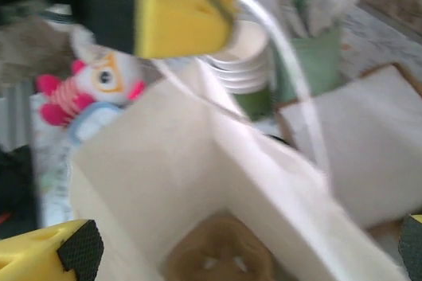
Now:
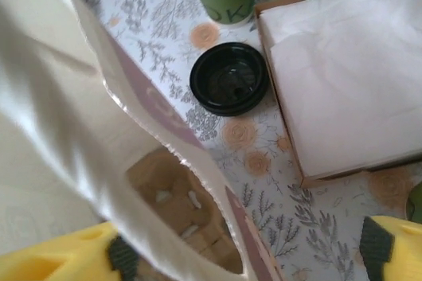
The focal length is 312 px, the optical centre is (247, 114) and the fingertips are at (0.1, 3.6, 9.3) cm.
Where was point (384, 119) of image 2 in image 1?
[394, 179]
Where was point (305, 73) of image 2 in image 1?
[324, 152]
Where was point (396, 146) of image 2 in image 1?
[408, 199]
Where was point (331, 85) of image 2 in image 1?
[347, 158]
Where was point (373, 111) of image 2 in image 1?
[383, 174]
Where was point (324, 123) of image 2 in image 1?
[348, 188]
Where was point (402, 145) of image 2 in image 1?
[412, 197]
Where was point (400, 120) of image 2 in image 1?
[406, 177]
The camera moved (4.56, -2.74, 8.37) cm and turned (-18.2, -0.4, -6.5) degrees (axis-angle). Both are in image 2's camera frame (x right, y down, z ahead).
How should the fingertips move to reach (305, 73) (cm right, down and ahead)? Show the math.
In image 1: (324, 152)
Lens distortion: small
With the camera's turn undone = (324, 152) rotated by (18.2, 0.4, 6.5) degrees = (328, 61)
Parallax in x = 328 − 305 = 23 px
Pixels from centre = 328 − 247 = 81 px
Depth = (focal length × move right − pixels from centre × move ahead) ÷ parallax = (312 × 4.56 − 81 × 8.37) ÷ 23 = (1422.72 − 677.97) ÷ 23 = 744.75 ÷ 23 = 32.4 cm
Right of the camera = (x − centre x) × depth ÷ focal length = (305 − 247) × 32.4 ÷ 312 = 6.0 cm
Down from the camera = (y − centre y) × depth ÷ focal length = (73 − 114) × 32.4 ÷ 312 = -4.3 cm
Offset = (right, down, depth) − fingertips = (6.0, -4.3, 32.4) − (0.1, 3.6, 9.3) = (5.9, -7.9, 23.1) cm
Between the fingers? no
